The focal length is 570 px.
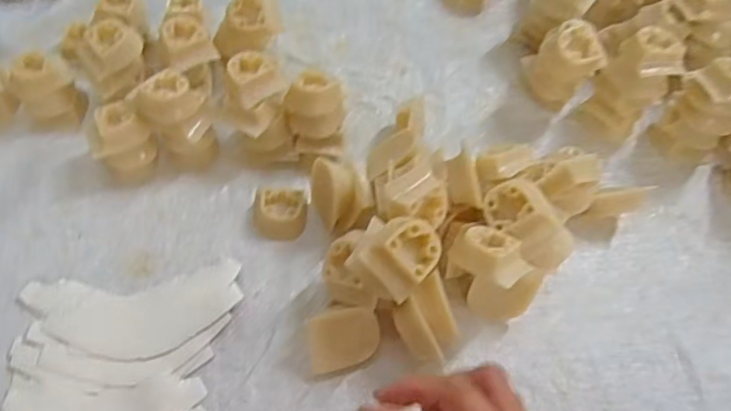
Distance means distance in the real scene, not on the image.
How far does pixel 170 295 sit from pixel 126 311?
0.099ft

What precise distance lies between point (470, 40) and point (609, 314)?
27.3cm

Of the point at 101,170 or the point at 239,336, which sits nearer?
the point at 239,336

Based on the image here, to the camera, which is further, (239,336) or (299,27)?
(299,27)

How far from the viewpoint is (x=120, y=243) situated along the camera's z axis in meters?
0.388

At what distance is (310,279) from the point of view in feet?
1.296

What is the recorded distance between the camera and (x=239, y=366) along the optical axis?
0.356 metres

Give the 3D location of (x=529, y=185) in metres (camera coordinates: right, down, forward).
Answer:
(0.101, -0.013, 0.387)

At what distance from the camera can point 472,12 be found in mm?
584

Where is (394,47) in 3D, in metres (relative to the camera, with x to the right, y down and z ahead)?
(0.023, -0.145, 0.538)

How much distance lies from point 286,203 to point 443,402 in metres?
0.183

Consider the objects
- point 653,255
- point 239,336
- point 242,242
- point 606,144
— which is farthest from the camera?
point 606,144

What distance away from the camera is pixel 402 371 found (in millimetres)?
373

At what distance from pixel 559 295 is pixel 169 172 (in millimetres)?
298

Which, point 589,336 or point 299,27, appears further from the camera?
point 299,27

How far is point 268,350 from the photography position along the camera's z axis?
364 mm

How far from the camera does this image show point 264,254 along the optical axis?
15.77 inches

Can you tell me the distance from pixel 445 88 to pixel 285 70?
0.141m

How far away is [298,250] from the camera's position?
40.4cm

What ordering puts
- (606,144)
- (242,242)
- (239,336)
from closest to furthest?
(239,336) → (242,242) → (606,144)

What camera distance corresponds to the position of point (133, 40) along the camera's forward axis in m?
0.421

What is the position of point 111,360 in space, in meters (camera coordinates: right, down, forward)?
(-0.159, 0.097, 0.339)

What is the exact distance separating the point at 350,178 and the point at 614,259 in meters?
0.205
